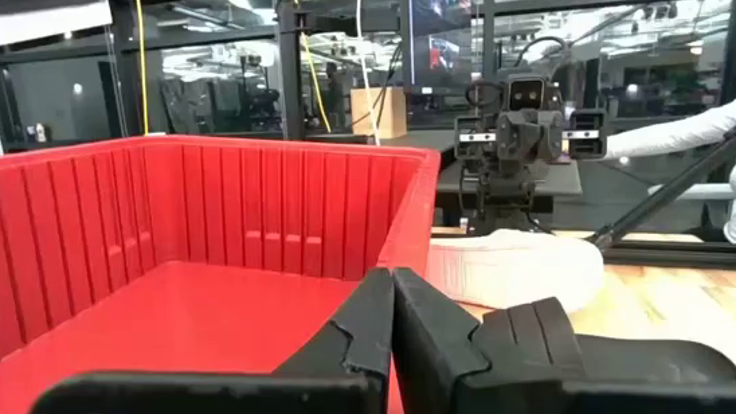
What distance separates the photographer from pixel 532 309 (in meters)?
0.427

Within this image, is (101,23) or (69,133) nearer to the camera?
(101,23)

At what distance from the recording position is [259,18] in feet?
12.608

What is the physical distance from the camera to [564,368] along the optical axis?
0.362 metres

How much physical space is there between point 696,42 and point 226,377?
4.414m

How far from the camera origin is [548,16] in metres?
3.583

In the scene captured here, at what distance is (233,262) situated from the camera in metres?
0.685

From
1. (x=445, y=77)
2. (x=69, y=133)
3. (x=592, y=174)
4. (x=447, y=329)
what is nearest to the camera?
(x=447, y=329)

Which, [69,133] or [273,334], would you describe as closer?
[273,334]

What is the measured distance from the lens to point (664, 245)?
0.745 m

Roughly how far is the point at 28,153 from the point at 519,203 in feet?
2.222

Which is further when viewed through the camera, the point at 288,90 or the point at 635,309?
the point at 288,90

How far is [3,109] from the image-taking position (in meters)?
4.409

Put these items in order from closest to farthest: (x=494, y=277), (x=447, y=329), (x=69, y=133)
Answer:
(x=447, y=329) < (x=494, y=277) < (x=69, y=133)

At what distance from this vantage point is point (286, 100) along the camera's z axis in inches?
49.81

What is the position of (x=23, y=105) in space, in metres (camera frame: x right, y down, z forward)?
(-3.654, -1.075, 4.420)

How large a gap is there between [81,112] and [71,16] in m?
0.905

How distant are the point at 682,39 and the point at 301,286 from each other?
4.028 metres

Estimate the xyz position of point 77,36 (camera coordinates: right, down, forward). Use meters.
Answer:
(-2.866, -1.674, 4.138)

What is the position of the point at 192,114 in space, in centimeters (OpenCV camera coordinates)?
(-171.1, -89.5, 416.2)

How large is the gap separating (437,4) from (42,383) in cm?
109.0

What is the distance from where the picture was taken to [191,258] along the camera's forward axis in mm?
699

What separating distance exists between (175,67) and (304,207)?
4099 mm
